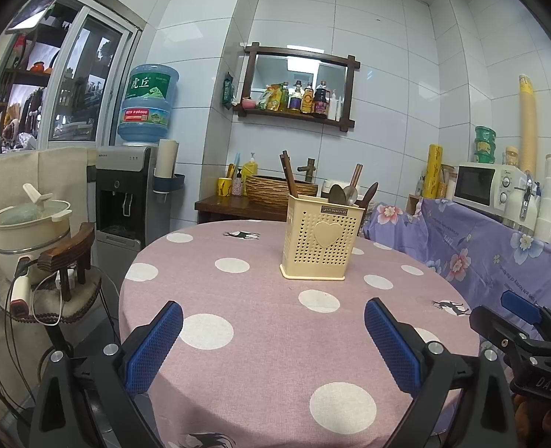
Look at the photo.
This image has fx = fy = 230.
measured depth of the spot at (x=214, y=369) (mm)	194
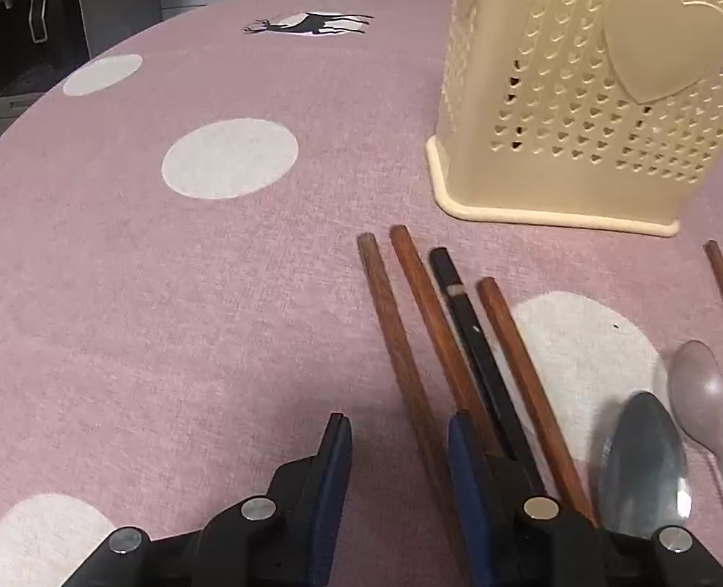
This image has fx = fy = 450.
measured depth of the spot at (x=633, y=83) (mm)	127
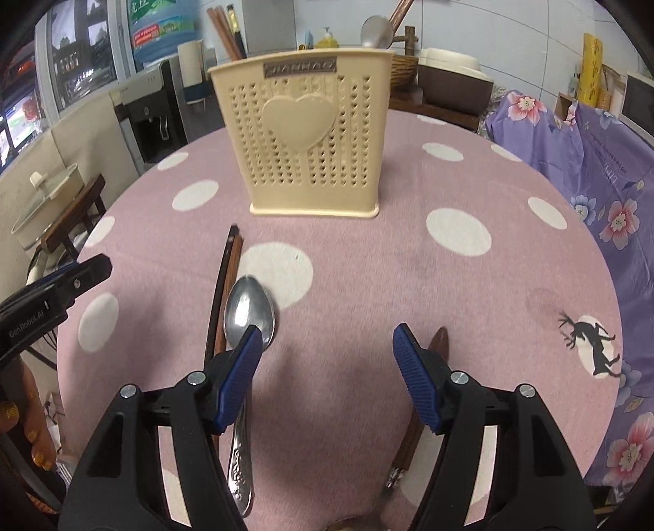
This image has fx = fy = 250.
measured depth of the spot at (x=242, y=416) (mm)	126
